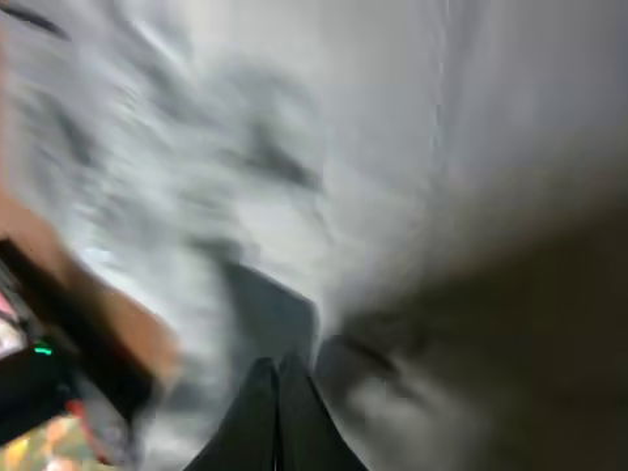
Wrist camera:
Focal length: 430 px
**depth from camera for pixel (284,408)
a) 70 millimeters b) 34 millimeters c) 16 millimeters**
a

**Is pixel (96,291) nearer to the camera than pixel (54,271), or the other way round?
a) pixel (96,291) b) pixel (54,271)**
a

**How much distance separates the camera from pixel (92,296)?
a) 1286 millimeters b) 318 millimeters c) 640 millimeters d) 2587 millimeters**
b

**pixel (60,314) further than 140 millimeters from cam
a) Yes b) No**
a

**how far is it pixel (284,408) to pixel (96,291)
a) 289 millimeters b) 1311 millimeters c) 615 millimeters**
a

**How much distance separates the camera from pixel (58,368)?
a) 313 millimeters b) 159 millimeters**
a

**How far does pixel (17,366) lie from the point of view of this shot?
a) 489 millimeters b) 305 millimeters c) 783 millimeters**
b

**how far pixel (54,271) from pixel (58,368)
a) 158 millimeters b) 93 millimeters**
b

